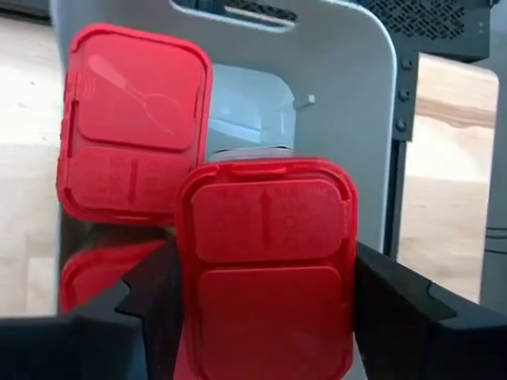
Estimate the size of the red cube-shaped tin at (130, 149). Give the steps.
Real size ≈ 6.2 cm
Endpoints: (123, 222), (144, 32)
Size in the image = √((144 - 123)² + (222 - 32)²) = 191 px
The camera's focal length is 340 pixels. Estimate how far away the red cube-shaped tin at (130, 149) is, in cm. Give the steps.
Distance = focal length · real size / size in the image = 340 · 6.2 / 191 = 11.0 cm
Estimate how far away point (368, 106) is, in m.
0.156
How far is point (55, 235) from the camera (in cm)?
18.3
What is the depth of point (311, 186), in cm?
8.6
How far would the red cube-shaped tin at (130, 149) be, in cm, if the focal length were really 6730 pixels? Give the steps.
Distance = focal length · real size / size in the image = 6730 · 6.2 / 191 = 218.5 cm
